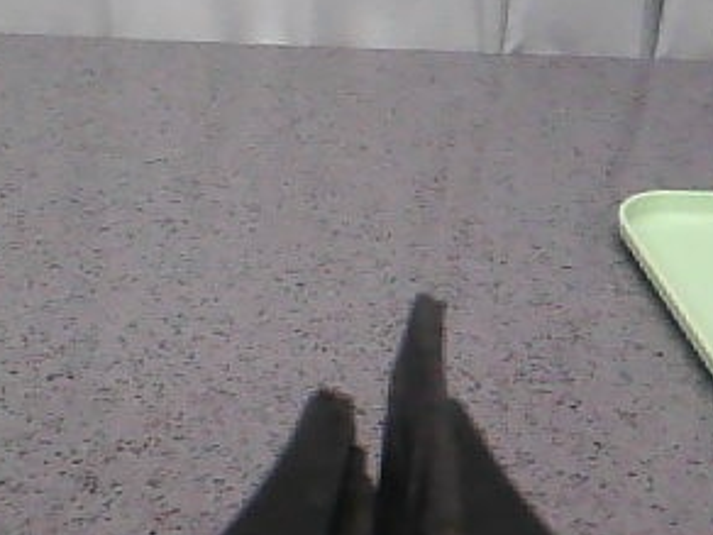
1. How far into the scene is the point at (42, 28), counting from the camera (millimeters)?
768 mm
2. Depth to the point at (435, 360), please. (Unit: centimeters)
12.3 cm
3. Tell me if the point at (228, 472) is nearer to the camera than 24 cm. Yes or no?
no
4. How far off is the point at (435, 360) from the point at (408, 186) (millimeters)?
495 mm
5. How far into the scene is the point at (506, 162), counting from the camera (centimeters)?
65.2 cm
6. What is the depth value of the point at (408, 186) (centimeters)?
61.5 cm
